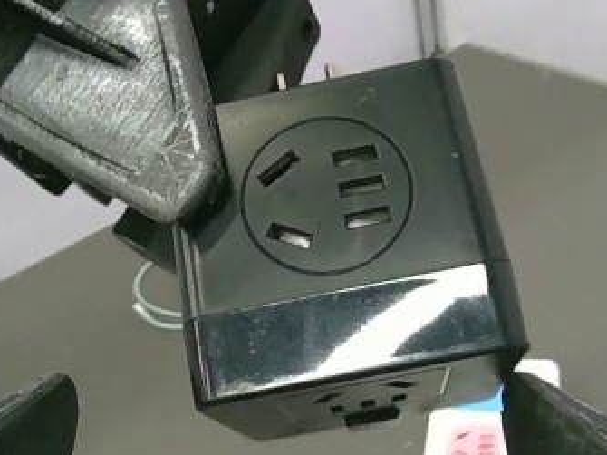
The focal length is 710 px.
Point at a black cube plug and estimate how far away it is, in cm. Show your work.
Pixel: (348, 283)
Endpoints: (184, 287), (496, 221)
Apparent size = √((496 − 184)² + (287 − 221)²) = 319 px
Actual size ≈ 5.6 cm
Depth = focal length × actual size / apparent size = 710 × 5.6 / 319 = 12.5 cm
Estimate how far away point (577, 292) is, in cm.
55.1
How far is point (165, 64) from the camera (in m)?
0.135
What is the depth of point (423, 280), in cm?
12.1
